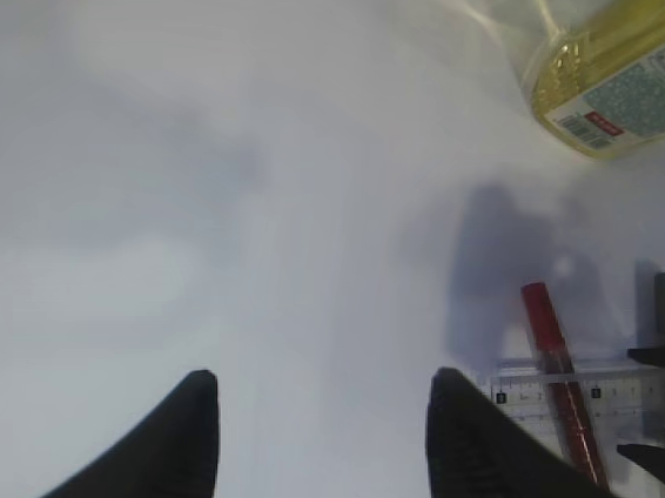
Before grasping the yellow bottle at <612, 87>, what lateral and vertical alignment move is needed?
Options: left by 0.124 meters; up by 0.051 meters | left by 0.124 meters; down by 0.051 meters | right by 0.124 meters; down by 0.051 meters | right by 0.124 meters; up by 0.051 meters

right by 0.124 meters; up by 0.051 meters

What's the remaining forward stroke to the yellow bottle at <612, 87>?
Options: 0.290 meters | 0.157 meters | 0.534 meters

0.157 meters

